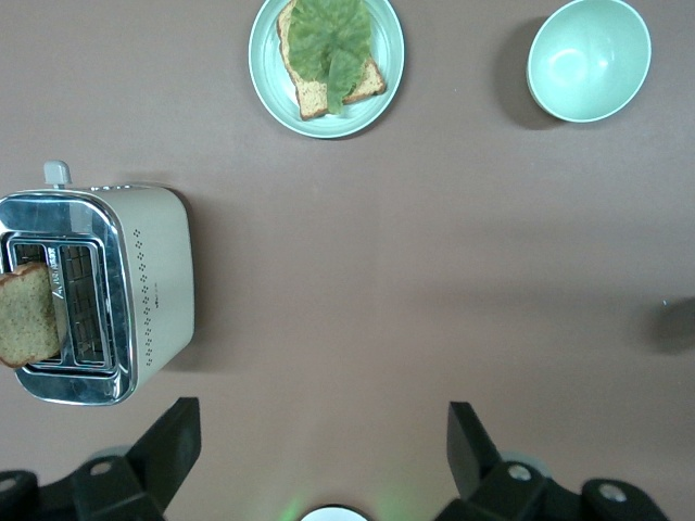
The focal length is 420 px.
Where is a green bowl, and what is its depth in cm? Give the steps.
Location: (590, 56)
Edges: (528, 61), (649, 61)
Apparent size = 649 - 528 = 121 px
Physical size ≈ 13.6 cm
Distance = focal length × physical size / apparent size = 420 × 13.6 / 121 = 47.2 cm
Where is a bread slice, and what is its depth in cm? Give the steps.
Location: (29, 341)
Edges: (29, 263), (29, 363)
Apparent size = 363 - 263 = 100 px
Physical size ≈ 11.1 cm
Distance = focal length × physical size / apparent size = 420 × 11.1 / 100 = 46.6 cm
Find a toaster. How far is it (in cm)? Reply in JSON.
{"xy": [112, 243], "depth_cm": 44.6}
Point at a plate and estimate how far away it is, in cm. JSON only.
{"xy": [272, 80], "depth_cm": 55.3}
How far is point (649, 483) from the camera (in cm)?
65.1
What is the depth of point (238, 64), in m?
0.564
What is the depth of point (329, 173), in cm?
58.6
